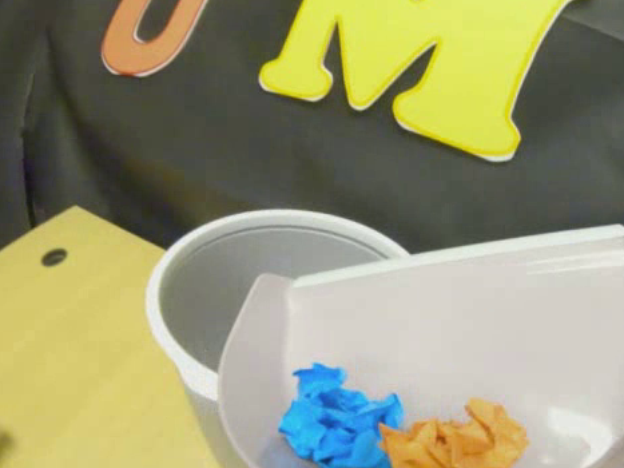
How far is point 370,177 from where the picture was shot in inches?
19.43

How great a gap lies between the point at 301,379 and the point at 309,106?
0.388m

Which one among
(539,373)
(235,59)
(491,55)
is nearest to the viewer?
(539,373)

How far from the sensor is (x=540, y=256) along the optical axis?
0.192 metres

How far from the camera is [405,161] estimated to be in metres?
0.467

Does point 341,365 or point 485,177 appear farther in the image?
point 485,177

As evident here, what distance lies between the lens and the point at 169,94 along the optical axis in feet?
1.942

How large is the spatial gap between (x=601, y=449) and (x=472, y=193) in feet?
1.185

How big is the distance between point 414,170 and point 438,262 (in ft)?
0.874

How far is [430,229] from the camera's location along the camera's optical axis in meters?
0.480

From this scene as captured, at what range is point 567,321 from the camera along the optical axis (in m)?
0.165

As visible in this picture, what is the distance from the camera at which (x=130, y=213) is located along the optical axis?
2.467ft

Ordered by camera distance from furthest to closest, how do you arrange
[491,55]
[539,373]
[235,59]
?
1. [235,59]
2. [491,55]
3. [539,373]

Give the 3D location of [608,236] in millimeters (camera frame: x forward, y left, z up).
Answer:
(178, -145, 5)

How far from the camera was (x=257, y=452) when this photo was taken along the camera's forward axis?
14.8 cm

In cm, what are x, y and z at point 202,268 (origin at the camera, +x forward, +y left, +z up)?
(36.1, 9.5, -2.8)

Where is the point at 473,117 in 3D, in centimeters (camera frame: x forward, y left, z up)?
(41.1, -15.4, 14.4)

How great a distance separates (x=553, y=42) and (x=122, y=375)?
2.145 feet

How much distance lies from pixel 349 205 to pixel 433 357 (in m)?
0.345

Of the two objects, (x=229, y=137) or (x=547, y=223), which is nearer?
(x=547, y=223)

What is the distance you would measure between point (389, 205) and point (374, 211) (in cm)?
2.1

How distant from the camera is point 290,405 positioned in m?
0.196

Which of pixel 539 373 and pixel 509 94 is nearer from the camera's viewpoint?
pixel 539 373
